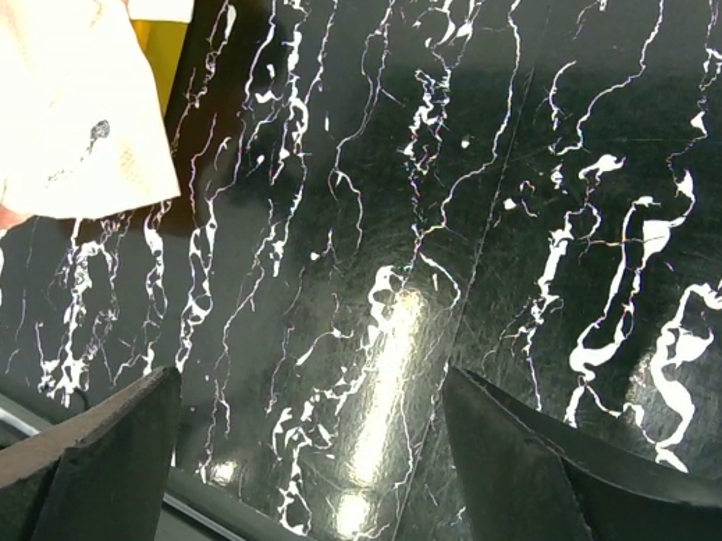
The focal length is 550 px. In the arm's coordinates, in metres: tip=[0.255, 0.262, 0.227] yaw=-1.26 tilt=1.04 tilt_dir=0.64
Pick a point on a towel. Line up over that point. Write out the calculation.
Towel: pixel (41, 124)
Spot straight below the gripper: (484, 367)
Gap right in the picture ≈ -0.314 m
Gap up in the picture ≈ 0.190 m
Picture right, in the arm's axes = (cos(yaw), sin(yaw)) = (cos(-1.26), sin(-1.26)) = (0.306, -0.952)
Picture up, in the arm's axes = (-sin(yaw), cos(yaw)) = (0.952, 0.306)
Move = gap right × picture right + gap up × picture up = -0.314 × (0.306, -0.952) + 0.190 × (0.952, 0.306) = (0.085, 0.357) m
Target = tip + move = (0.255, 0.262) + (0.085, 0.357) = (0.340, 0.619) m
Length of the move = √(0.085² + 0.357²) = 0.367 m
Already lined up (within 0.02 m)? 0.367 ≥ 0.02, so no
